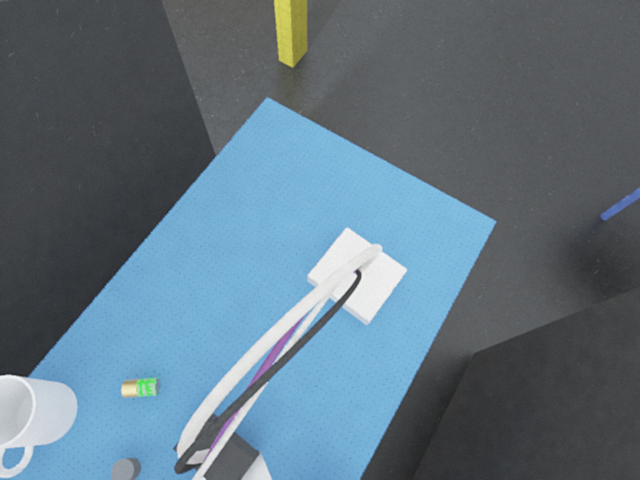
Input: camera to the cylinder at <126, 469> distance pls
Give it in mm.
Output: 627mm.
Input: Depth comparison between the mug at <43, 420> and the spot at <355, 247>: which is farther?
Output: The spot at <355, 247>.
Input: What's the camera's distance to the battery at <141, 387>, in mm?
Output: 672mm.
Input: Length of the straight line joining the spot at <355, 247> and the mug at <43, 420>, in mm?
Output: 515mm.
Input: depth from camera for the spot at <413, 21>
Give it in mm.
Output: 2098mm.
